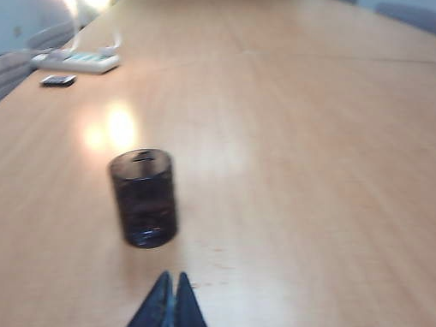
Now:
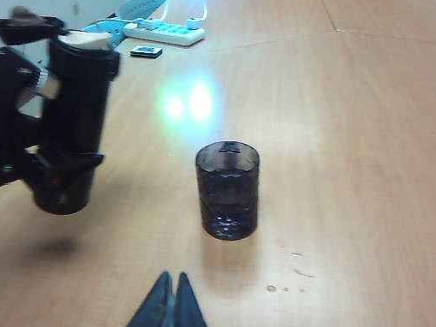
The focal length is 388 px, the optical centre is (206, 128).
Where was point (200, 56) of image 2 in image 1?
[115, 81]
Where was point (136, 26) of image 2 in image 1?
[46, 57]
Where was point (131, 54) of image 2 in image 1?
[42, 84]
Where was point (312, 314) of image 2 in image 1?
[234, 302]
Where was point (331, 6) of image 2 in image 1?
[238, 31]
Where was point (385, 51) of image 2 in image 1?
[287, 66]
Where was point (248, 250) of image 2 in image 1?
[170, 254]
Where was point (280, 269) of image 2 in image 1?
[202, 266]
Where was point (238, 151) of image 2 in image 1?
[153, 158]
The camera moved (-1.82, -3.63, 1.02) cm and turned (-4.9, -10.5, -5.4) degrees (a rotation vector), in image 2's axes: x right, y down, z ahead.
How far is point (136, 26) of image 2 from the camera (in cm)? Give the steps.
Same point in image 1: (46, 57)
Lens distortion: small
Corrected for the turn = (46, 57) rotated by (4.9, 10.5, 5.4) degrees = (130, 16)
Shift in y = 16 - 26 = -10 px
Pixels from centre = 16 - 128 = -112 px
Depth = (focal length * move down - pixels from centre * move ahead) / shift = (388 * (-3.63) - (-112) * 1.02) / (-10) = (-1408.44 - (-114.24)) / (-10) = -1294.2 / (-10) = 129.4 cm
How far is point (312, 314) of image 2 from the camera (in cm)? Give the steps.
Same point in image 1: (234, 302)
Lens distortion: small
Corrected for the turn = (234, 302) rotated by (4.9, 10.5, 5.4) degrees = (290, 273)
Shift in y = 273 - 314 = -41 px
Pixels from centre = 273 - 128 = 145 px
Depth = (focal length * move down - pixels from centre * move ahead) / shift = (388 * (-3.63) - 145 * 1.02) / (-41) = (-1408.44 - 147.9) / (-41) = -1556.34 / (-41) = 38.0 cm
